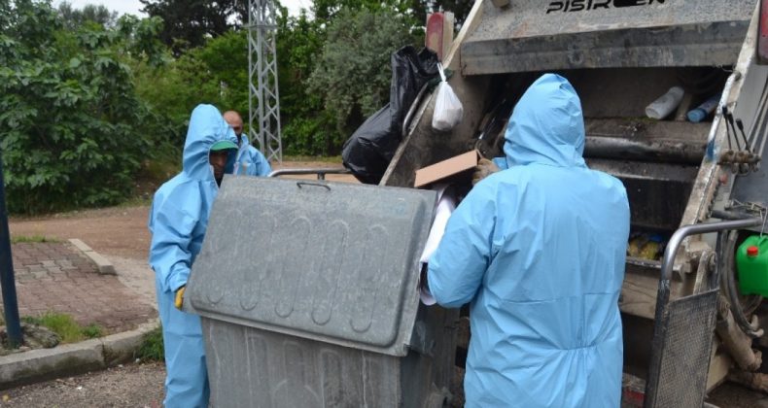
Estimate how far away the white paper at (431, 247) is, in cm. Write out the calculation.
Opposite edges: (448, 185), (422, 303)
Physical size ~ 36.0 cm
Apparent size = sqrt((448 - 422)**2 + (303 - 185)**2) = 121 px
Focal length ~ 710 px
Depth = focal length * physical size / apparent size = 710 * 36.0 / 121 = 211.2 cm
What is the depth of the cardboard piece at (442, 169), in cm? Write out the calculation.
Opposite edges: (414, 180), (478, 157)
Physical size ~ 24.4 cm
Apparent size = sqrt((478 - 414)**2 + (180 - 157)**2) = 68 px
Depth = focal length * physical size / apparent size = 710 * 24.4 / 68 = 254.8 cm
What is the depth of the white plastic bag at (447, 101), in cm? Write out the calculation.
Opposite edges: (440, 63), (434, 129)
Physical size ~ 33.9 cm
Apparent size = sqrt((440 - 434)**2 + (129 - 63)**2) = 66 px
Depth = focal length * physical size / apparent size = 710 * 33.9 / 66 = 364.7 cm
